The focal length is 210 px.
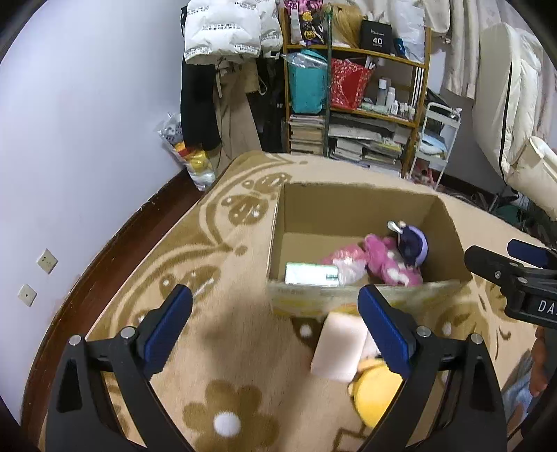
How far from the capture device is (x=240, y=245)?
0.368 m

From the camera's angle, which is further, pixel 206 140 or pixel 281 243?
pixel 206 140

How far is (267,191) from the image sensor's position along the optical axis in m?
0.473

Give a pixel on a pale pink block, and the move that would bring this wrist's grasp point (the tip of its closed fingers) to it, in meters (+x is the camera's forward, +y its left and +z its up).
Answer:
(339, 348), offset (0.072, -0.072, -0.099)

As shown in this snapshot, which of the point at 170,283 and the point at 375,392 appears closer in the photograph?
the point at 375,392

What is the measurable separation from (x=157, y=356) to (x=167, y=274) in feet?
1.015

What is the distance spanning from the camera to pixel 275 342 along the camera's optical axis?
251 millimetres

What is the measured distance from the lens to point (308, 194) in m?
0.293

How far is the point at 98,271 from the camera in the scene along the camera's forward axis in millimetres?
807

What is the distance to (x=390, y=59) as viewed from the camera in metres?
0.667

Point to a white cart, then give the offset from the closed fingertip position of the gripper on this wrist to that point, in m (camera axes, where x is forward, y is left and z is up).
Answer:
[439,139], offset (0.727, -0.907, 0.518)

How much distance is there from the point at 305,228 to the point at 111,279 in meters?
1.057

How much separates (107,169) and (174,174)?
0.468m

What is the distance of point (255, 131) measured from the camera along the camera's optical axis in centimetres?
105.4

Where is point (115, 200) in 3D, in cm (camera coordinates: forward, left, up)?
(85.7, 80.7, 13.5)

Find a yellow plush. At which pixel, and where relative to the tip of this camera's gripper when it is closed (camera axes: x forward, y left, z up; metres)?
(376,389), offset (0.038, -0.114, -0.148)

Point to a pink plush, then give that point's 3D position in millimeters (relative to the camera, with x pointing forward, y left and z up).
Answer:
[383,261], at (268, -150, -48)

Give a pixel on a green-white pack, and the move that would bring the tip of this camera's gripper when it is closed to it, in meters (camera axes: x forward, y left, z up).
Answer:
[312, 275], offset (0.077, -0.037, -0.013)

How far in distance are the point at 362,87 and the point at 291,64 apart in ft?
1.163

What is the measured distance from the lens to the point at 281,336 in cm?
25.7

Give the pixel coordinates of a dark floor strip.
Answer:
(115, 243)

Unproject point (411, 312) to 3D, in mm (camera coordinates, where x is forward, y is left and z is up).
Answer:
(244, -195, -122)
